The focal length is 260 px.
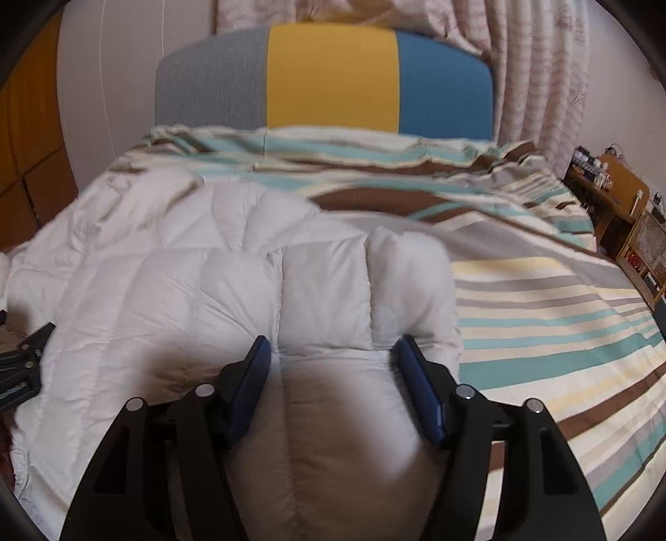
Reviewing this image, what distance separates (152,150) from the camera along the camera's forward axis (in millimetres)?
478

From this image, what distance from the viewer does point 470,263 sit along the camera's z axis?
180 mm

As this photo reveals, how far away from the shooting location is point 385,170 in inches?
23.28

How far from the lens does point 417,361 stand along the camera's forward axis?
8.9 cm

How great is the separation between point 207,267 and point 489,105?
996 millimetres

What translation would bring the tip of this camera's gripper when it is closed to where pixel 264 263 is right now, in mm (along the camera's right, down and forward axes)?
(-36, -44, 1)

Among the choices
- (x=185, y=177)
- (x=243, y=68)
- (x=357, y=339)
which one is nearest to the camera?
(x=357, y=339)

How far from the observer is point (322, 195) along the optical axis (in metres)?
0.246

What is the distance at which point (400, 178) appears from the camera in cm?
49.3

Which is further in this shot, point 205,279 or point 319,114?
point 319,114

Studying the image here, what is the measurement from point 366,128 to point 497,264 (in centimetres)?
62.7

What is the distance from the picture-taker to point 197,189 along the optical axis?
199 mm

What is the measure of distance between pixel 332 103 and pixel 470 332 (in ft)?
2.261

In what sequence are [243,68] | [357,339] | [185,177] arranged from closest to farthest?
[357,339], [185,177], [243,68]

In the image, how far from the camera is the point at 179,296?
109 mm

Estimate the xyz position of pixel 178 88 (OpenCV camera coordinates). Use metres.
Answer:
(-0.459, -0.563, 0.504)

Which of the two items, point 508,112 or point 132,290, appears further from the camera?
point 508,112

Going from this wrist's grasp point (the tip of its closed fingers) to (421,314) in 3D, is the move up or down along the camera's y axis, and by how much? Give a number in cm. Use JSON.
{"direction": "up", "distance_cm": 2.1}

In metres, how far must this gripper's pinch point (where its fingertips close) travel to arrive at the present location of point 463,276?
0.112

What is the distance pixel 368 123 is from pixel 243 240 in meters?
0.649

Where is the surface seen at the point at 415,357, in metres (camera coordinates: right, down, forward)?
(0.031, 0.030, 0.091)

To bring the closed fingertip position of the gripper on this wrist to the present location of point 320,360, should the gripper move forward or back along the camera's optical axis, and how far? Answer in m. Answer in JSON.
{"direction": "back", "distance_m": 0.028}

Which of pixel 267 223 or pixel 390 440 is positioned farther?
pixel 267 223

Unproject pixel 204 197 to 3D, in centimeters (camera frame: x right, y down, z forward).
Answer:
(-10.2, -6.4, 18.1)

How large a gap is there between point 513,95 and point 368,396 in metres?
1.118

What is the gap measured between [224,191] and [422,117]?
707mm

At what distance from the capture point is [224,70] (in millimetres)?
504
